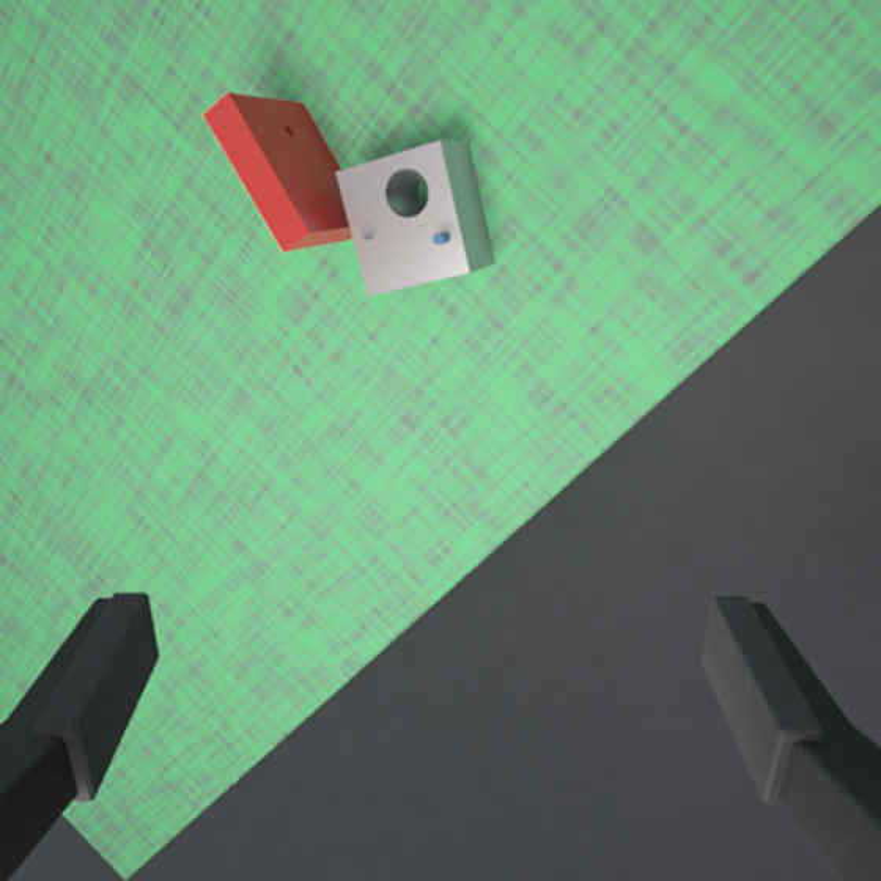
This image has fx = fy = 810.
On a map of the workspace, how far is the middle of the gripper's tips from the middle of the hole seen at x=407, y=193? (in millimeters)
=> approx. 153mm
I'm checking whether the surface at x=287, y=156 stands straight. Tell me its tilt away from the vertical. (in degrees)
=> approx. 0 deg
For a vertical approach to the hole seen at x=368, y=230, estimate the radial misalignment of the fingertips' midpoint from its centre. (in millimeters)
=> approx. 170mm
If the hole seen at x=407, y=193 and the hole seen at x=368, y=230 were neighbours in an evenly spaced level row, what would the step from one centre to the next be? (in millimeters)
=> approx. 32mm
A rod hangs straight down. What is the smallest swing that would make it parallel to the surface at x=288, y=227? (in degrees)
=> approx. 90 deg
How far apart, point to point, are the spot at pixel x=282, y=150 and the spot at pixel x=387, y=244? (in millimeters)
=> approx. 79mm
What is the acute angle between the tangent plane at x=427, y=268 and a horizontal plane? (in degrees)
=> approx. 0 deg
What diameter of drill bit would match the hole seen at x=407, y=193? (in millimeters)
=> approx. 26mm
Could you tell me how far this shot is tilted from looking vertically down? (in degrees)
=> approx. 28 deg
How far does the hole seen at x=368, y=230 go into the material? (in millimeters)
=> approx. 6mm
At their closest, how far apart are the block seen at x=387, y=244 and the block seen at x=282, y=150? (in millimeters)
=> approx. 8mm
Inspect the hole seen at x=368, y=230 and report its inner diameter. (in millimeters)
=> approx. 10mm
